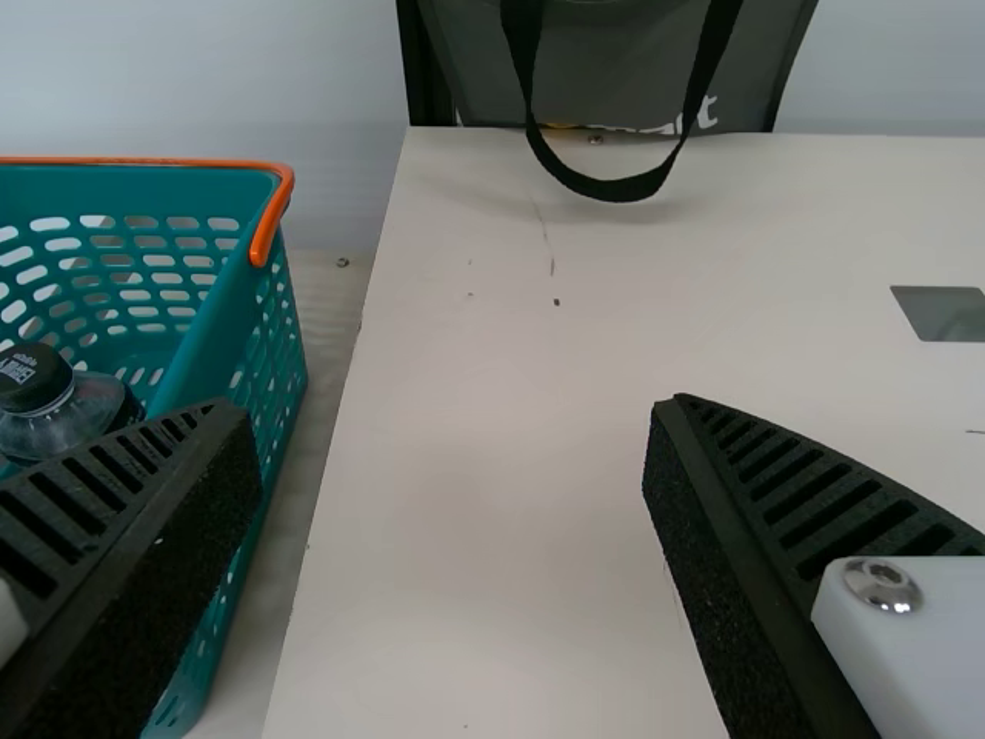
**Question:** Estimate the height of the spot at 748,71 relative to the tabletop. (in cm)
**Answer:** 6.6 cm.

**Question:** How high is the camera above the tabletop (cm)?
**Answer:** 28.5 cm.

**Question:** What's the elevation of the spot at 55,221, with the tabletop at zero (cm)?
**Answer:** 0.0 cm.

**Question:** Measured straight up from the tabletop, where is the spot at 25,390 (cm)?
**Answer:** 2.4 cm.

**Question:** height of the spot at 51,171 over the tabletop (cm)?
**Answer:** 3.7 cm.

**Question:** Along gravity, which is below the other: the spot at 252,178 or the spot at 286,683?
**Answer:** The spot at 286,683.

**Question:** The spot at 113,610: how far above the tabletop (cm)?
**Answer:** 21.1 cm.

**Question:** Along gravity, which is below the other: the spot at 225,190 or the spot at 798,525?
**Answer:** The spot at 225,190.

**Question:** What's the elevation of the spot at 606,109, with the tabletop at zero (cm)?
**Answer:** 4.3 cm.

